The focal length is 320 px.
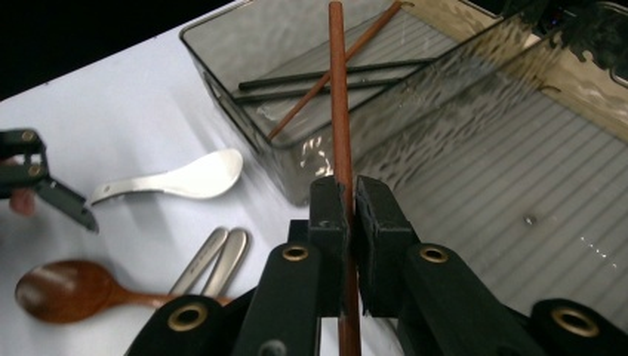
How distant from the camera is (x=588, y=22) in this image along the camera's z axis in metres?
0.236

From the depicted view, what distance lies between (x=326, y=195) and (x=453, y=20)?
328 mm

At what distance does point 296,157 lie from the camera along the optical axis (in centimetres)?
19.1

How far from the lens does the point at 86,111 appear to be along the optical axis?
1.059 ft

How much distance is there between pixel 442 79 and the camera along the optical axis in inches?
8.99

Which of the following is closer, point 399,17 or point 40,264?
point 40,264

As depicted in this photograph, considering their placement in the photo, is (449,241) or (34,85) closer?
(449,241)

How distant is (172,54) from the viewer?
14.27 inches

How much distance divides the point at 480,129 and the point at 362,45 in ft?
0.479

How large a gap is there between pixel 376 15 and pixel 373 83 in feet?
0.377

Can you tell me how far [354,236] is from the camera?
0.292 feet

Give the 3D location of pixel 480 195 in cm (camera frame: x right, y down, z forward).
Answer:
(12.3, 1.2, 23.6)

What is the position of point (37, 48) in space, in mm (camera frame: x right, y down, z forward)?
(-326, -153, 378)

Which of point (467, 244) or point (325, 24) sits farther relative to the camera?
point (325, 24)

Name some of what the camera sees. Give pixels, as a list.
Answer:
- chopstick (338,89)

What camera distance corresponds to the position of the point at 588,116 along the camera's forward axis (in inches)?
10.43

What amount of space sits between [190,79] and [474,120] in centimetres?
27.5

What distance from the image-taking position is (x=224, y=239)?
234mm
